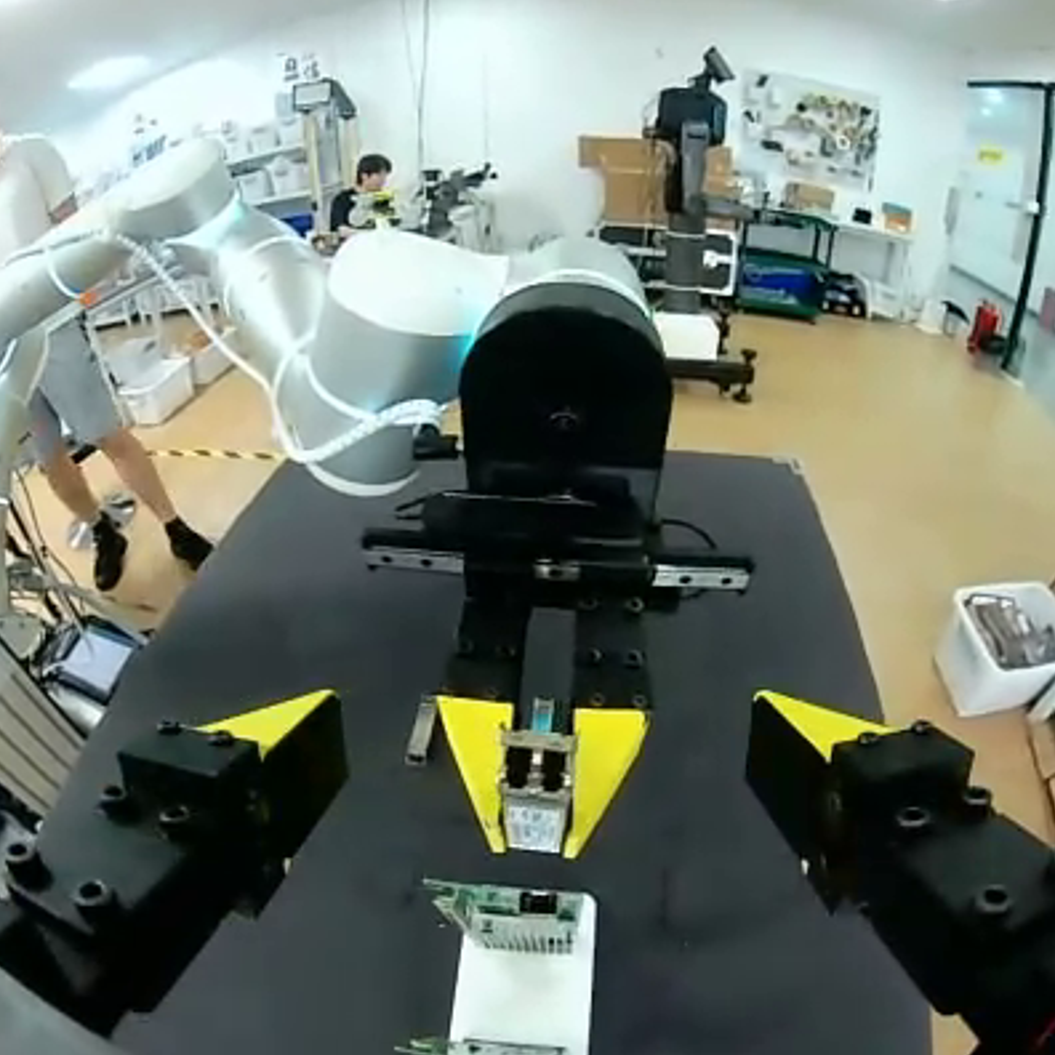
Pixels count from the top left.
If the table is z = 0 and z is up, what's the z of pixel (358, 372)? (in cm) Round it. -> ~25 centimetres.
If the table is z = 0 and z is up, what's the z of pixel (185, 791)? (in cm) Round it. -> ~31 centimetres.
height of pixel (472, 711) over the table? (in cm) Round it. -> ~25 centimetres.
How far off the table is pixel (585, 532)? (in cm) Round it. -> ~25 centimetres.
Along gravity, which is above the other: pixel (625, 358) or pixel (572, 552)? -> Pixel (625, 358).
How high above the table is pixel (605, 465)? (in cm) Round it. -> ~27 centimetres.
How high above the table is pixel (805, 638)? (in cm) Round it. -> ~0 centimetres.
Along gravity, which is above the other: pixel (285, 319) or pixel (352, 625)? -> Pixel (285, 319).
